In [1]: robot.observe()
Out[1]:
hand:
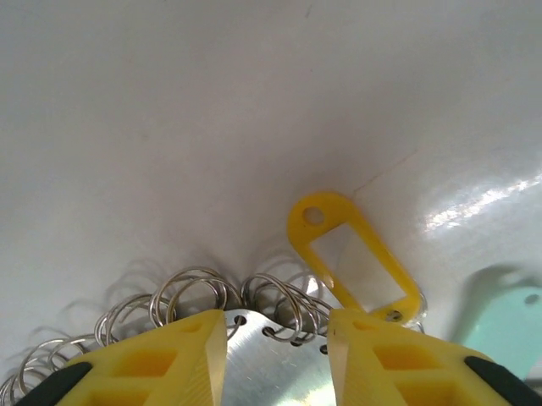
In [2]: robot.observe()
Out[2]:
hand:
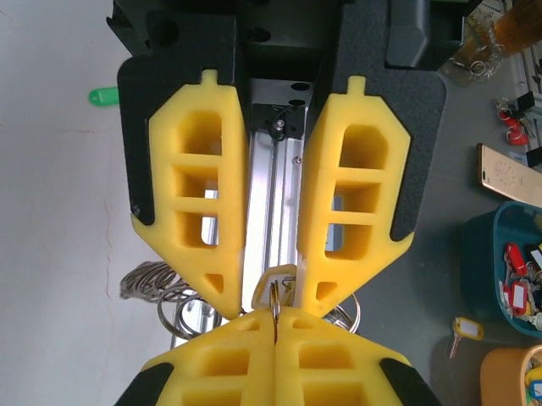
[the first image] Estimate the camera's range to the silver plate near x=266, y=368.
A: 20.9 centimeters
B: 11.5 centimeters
B
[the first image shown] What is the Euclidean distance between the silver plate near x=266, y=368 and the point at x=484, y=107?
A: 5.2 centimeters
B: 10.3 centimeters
B
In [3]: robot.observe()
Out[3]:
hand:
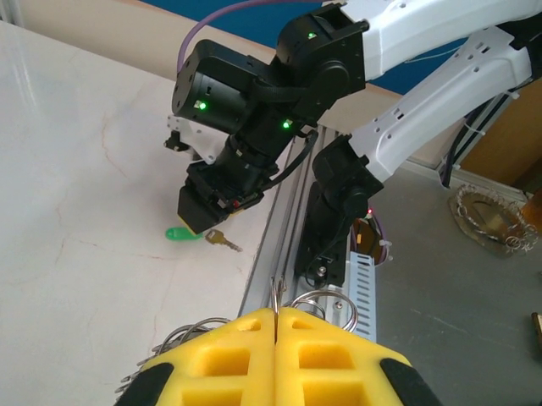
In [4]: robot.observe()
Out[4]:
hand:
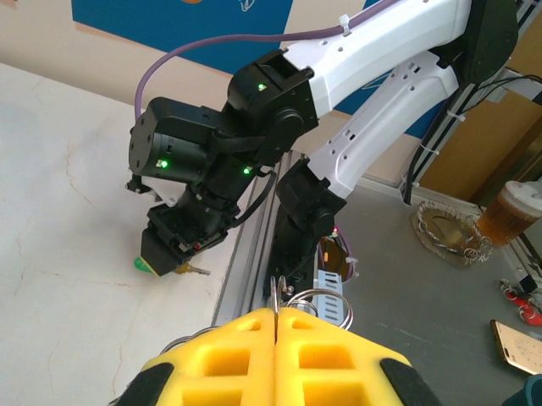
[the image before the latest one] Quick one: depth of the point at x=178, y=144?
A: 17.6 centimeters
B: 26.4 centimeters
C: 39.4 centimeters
C
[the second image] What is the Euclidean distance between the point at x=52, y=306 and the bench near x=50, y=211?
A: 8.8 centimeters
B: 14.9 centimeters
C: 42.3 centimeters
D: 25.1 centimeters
A
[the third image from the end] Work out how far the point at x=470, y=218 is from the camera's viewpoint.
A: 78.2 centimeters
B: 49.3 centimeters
B
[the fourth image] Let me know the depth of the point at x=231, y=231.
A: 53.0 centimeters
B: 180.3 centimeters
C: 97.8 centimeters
A
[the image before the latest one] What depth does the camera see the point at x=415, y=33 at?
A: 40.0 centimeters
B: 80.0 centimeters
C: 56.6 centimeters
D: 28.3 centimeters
D
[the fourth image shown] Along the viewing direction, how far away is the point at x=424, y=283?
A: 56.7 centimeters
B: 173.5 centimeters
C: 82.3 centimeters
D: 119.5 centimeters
A
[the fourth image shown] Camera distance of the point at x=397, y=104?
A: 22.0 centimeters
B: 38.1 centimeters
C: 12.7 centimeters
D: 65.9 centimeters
B
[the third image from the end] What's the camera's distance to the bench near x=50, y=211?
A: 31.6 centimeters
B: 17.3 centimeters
A
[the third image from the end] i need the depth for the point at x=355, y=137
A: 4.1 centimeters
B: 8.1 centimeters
B
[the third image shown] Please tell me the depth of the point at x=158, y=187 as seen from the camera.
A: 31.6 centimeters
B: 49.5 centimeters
B
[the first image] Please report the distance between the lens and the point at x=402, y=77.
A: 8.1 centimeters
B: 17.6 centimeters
A
